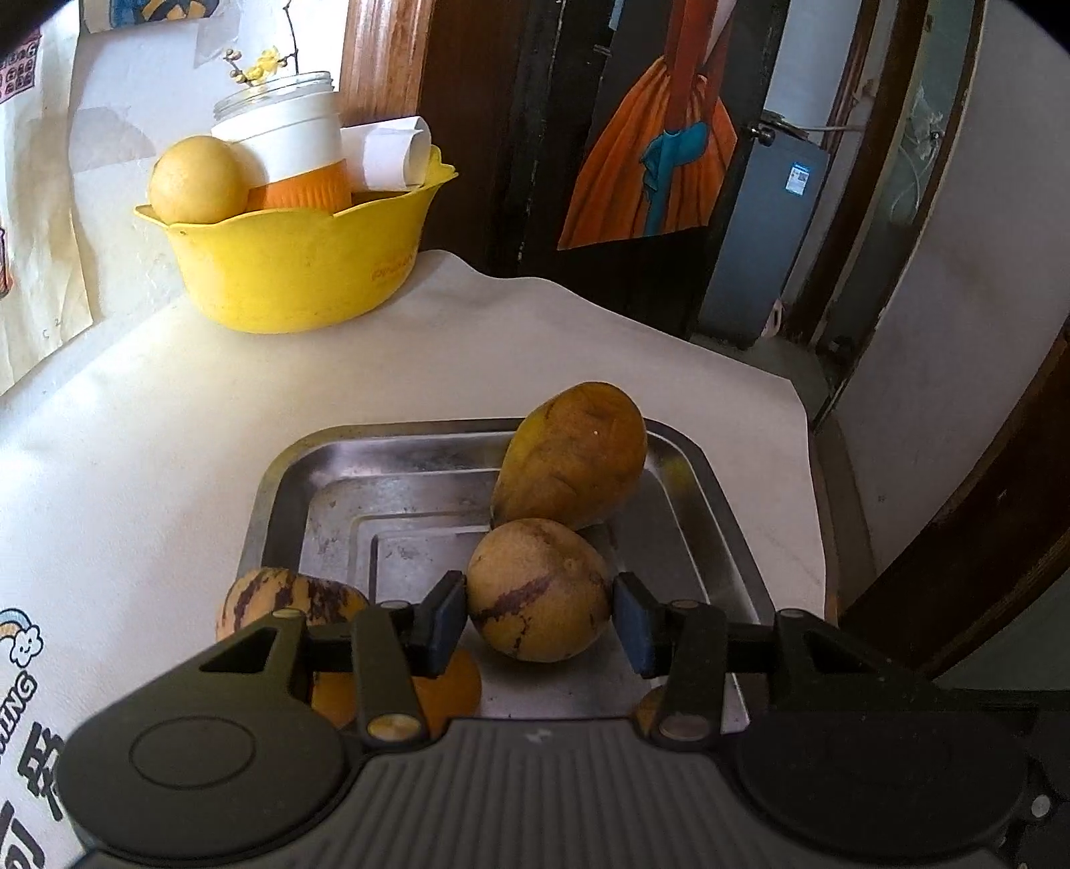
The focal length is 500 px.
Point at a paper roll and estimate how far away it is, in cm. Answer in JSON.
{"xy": [388, 155], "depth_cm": 27.1}
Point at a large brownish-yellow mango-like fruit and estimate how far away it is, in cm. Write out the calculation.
Position in the image: (577, 454)
Opposite edges: (506, 453), (645, 457)
Span in the image = √((645 - 506)² + (457 - 453)²) = 139 px
Physical span ≈ 5.5 cm
Depth = focal length × physical span / span in the image = 500 × 5.5 / 139 = 19.8 cm
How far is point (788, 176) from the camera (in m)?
1.275
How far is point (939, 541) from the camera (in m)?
0.641
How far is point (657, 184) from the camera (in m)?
0.774
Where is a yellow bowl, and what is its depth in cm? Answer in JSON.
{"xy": [280, 269], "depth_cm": 23.0}
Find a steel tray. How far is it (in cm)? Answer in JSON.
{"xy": [369, 508], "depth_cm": 20.8}
